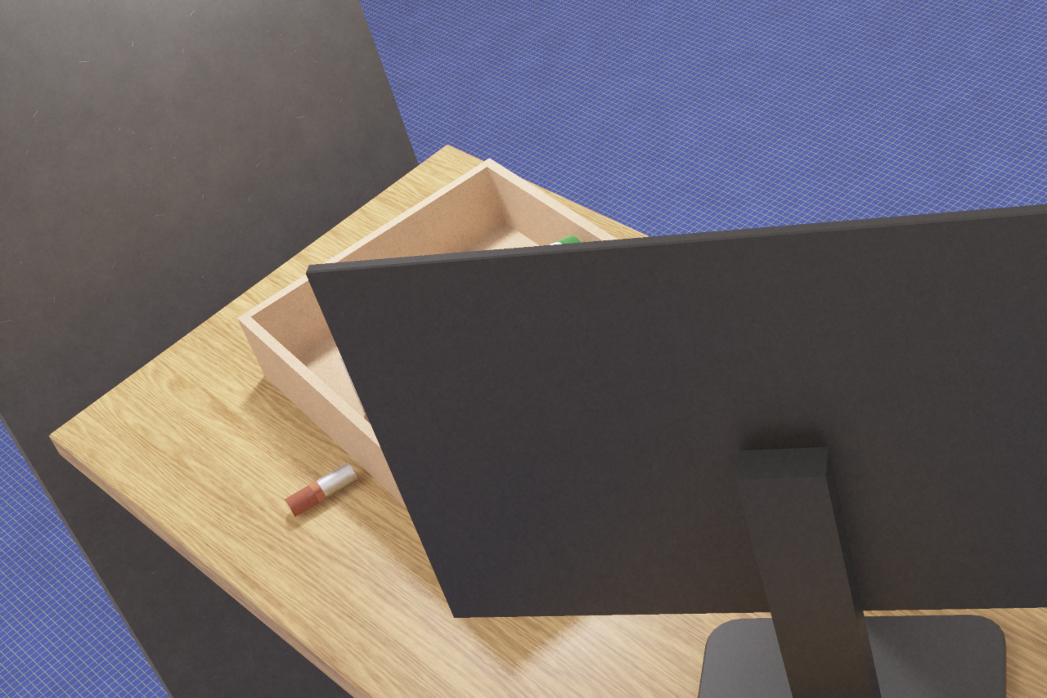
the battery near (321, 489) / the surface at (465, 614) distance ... 0.3 metres
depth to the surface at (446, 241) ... 1.8 metres
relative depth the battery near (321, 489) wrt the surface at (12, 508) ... -1.4 metres
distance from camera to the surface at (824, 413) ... 1.1 metres
